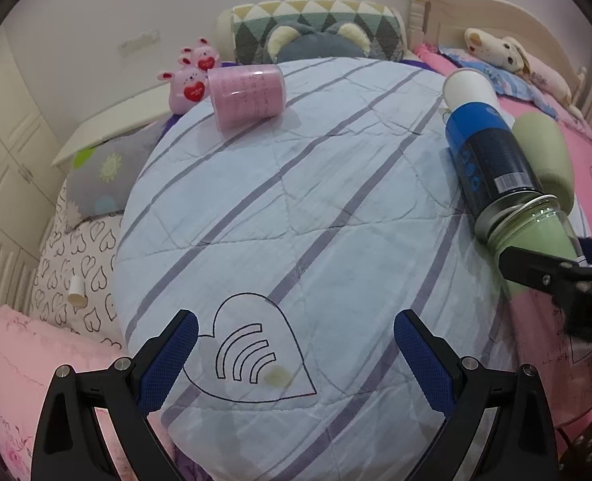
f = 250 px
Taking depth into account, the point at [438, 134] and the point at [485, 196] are 11.9 centimeters apart.
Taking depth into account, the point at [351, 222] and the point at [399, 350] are 8.1 centimeters apart.
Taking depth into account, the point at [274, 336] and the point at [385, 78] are 34.1 centimeters apart.
